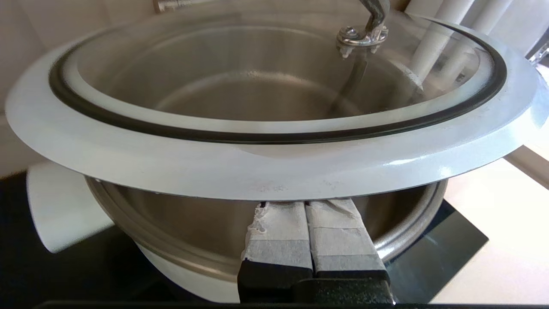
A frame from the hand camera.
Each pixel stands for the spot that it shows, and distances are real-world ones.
[request] So how far is the spot at pixel (16, 216) from the spot at pixel (150, 281)? Round it.
[reply] The distance is about 17 centimetres.
[request] Please estimate how far the spot at pixel (68, 280) lies from the spot at pixel (433, 245). Round it.
[reply] About 38 centimetres.
[request] Please determine how far apart the spot at pixel (509, 269) and the spot at pixel (40, 208) are. Round it.
[reply] approx 47 centimetres
[request] So how far away from us is the spot at pixel (68, 280) in this picture? Round it.
[reply] It's roughly 26 centimetres from the lens.
